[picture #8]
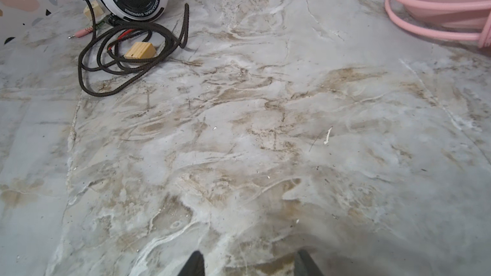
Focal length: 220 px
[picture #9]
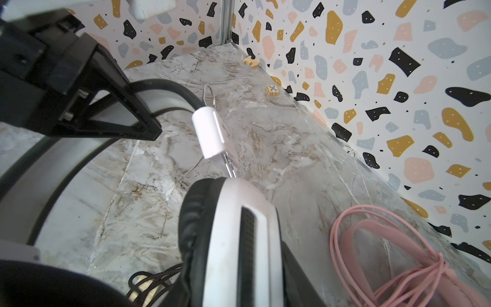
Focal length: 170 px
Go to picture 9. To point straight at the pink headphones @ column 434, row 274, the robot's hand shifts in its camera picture down.
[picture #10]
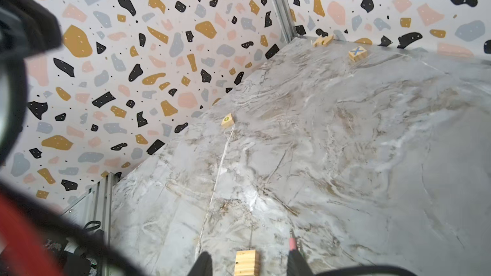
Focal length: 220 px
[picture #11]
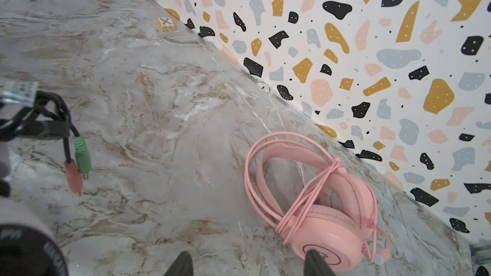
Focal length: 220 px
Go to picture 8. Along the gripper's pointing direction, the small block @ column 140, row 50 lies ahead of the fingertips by 258 millimeters.
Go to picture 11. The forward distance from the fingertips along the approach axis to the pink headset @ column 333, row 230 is 135 millimeters.
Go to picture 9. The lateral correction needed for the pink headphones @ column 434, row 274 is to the right.
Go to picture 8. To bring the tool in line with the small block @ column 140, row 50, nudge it left.
